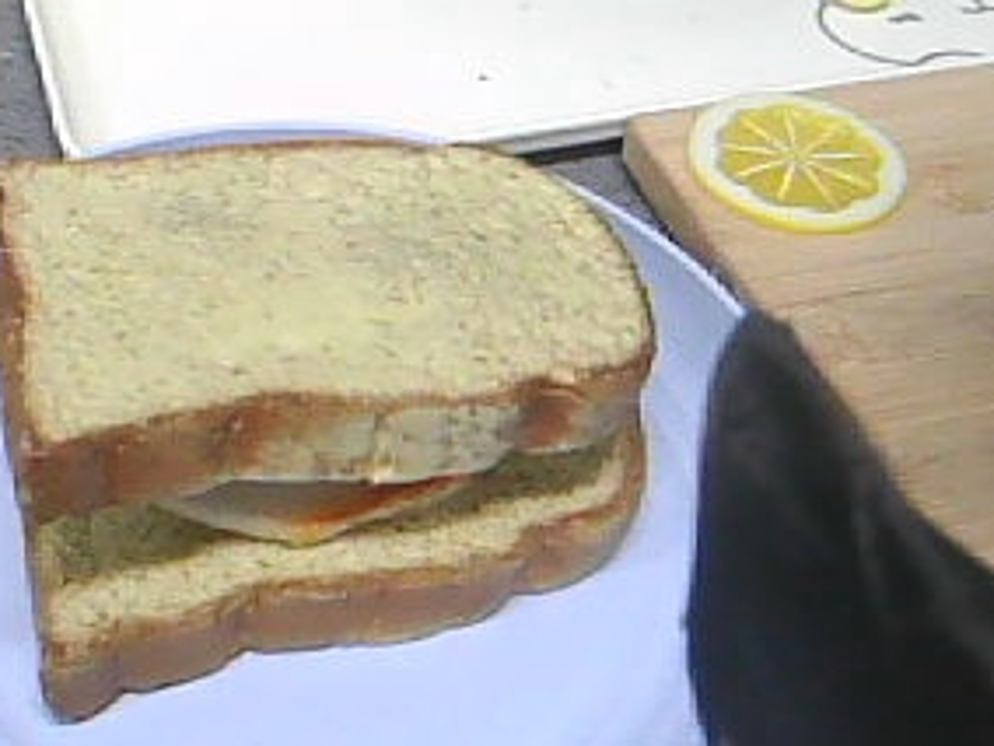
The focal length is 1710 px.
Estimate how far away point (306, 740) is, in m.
0.34
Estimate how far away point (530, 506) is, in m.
0.36
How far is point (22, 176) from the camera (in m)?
0.40
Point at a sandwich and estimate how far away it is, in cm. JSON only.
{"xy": [316, 380], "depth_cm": 33.7}
